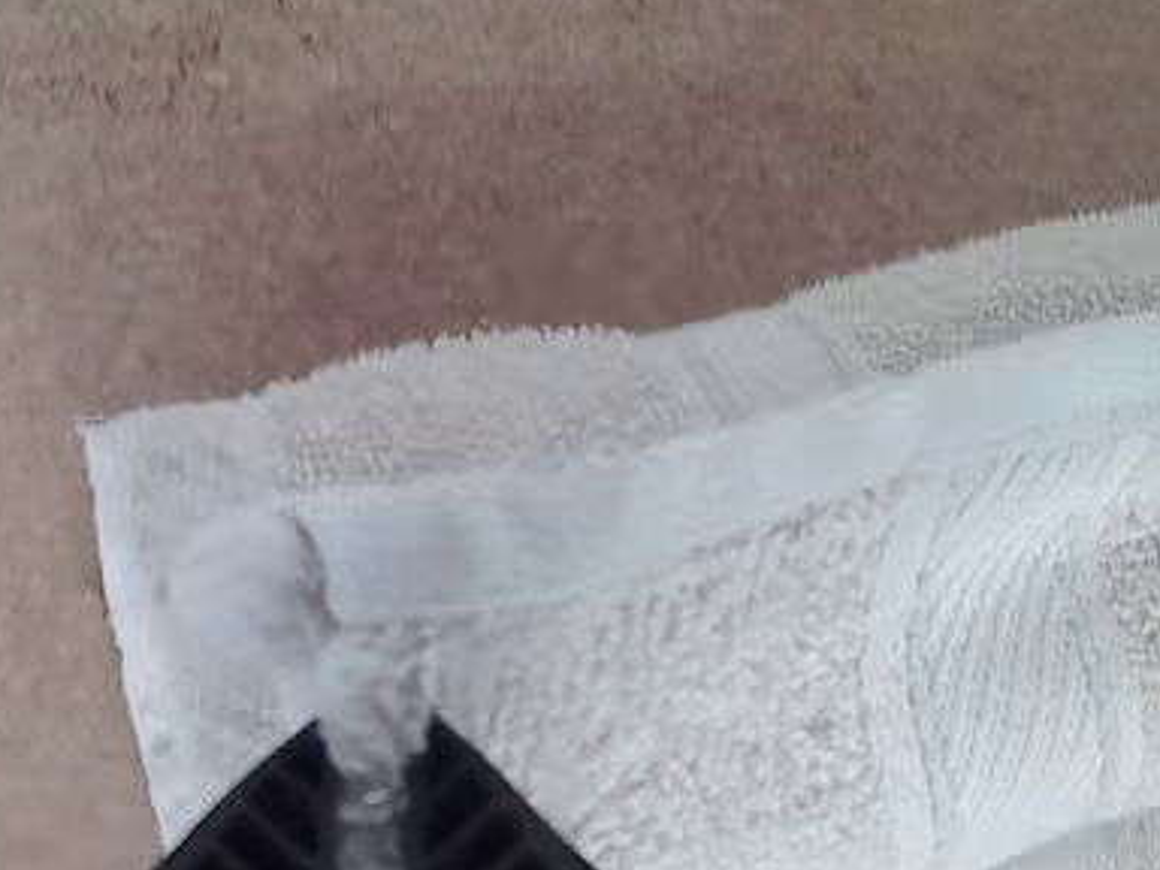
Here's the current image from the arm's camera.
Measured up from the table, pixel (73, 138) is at 0.0 inches.
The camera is 8.1 inches above the table.
